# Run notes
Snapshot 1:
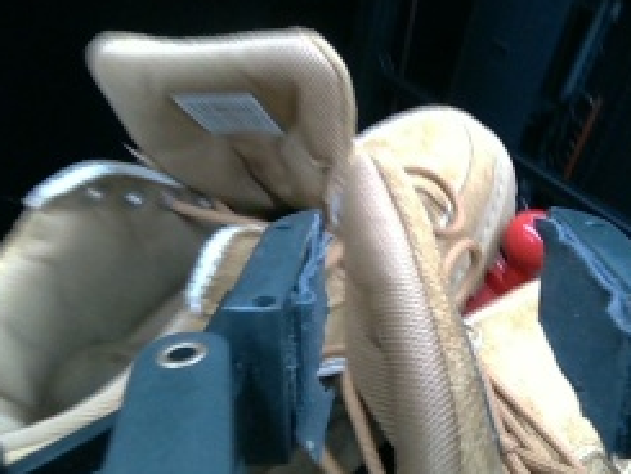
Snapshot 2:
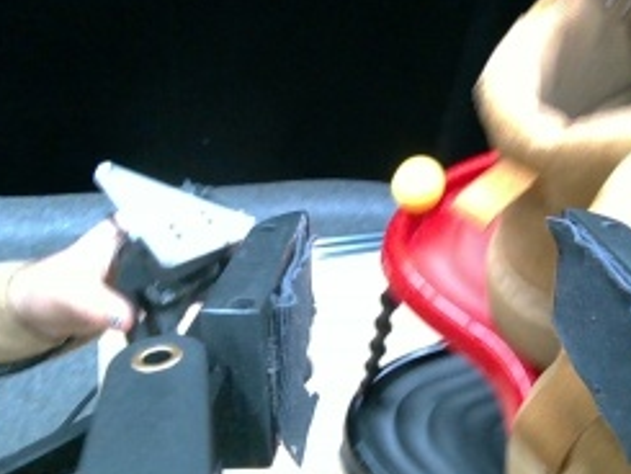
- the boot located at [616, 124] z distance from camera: 16.3 cm.
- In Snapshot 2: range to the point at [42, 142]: 149.0 cm.
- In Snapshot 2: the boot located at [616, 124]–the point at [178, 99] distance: 140.2 cm.
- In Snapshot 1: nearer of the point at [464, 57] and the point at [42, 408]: The point at [42, 408].
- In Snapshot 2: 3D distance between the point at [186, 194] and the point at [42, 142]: 130.2 cm.
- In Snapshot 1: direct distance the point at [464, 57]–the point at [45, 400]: 173.0 cm.
